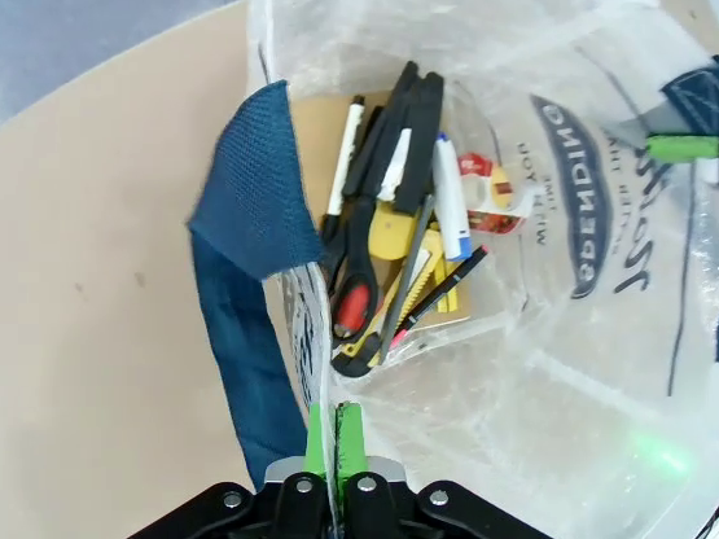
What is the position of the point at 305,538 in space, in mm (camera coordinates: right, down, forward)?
(-10, 51, 78)

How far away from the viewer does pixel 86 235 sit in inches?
14.05

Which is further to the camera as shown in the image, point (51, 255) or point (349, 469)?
point (51, 255)

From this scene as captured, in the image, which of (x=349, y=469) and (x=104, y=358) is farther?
(x=104, y=358)

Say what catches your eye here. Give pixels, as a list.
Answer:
- loose navy strap (253, 192)

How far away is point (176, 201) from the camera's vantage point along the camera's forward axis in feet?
1.211

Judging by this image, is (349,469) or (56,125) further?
(56,125)

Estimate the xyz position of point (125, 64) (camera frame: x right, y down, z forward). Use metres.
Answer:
(-0.202, -0.182, 0.347)

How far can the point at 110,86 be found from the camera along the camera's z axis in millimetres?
347

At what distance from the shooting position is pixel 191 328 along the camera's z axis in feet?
1.252

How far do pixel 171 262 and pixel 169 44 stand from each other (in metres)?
0.191

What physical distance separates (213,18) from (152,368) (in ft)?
1.023

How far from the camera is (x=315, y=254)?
4.88 inches

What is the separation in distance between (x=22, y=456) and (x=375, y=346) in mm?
397

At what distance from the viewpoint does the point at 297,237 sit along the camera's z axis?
0.123 meters

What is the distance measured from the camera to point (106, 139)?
35.2 cm

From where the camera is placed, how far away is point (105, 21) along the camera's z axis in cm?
97.2

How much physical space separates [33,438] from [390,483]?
17.03 inches
